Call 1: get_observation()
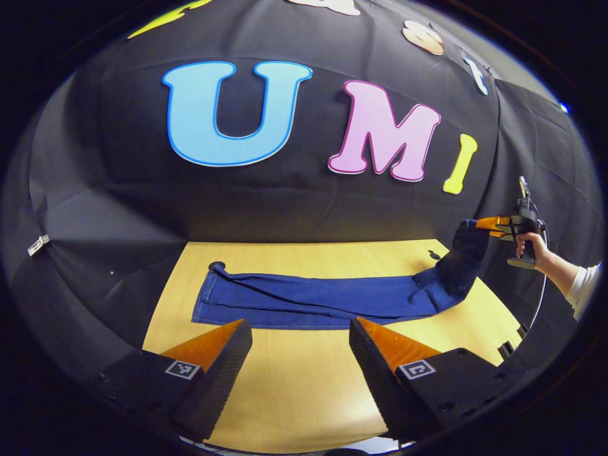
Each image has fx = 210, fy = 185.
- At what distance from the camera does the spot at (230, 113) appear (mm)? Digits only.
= 342
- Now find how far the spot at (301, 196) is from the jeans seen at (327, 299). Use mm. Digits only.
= 332
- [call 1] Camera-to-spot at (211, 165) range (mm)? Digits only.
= 404
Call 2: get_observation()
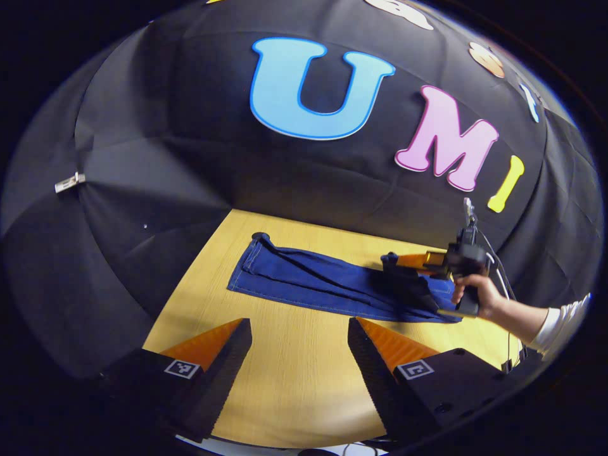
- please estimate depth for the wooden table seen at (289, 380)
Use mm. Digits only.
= 267
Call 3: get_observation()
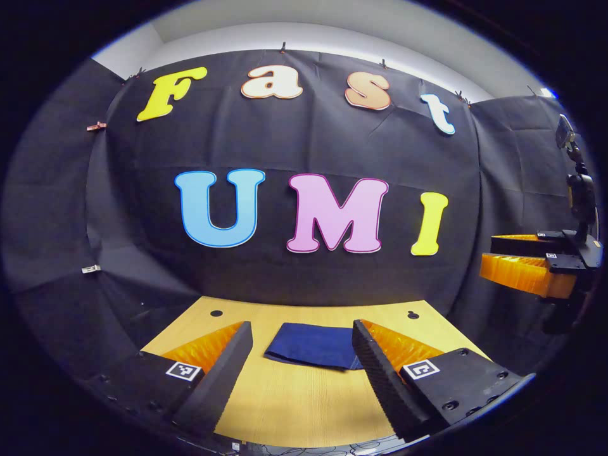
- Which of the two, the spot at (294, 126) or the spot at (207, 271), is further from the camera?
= spot at (207, 271)
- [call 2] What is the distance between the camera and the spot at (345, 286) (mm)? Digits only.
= 493
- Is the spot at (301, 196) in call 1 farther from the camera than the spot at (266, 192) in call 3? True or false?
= False.
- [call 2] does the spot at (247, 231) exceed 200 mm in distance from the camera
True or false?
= True.
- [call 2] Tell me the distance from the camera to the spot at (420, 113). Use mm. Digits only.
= 369
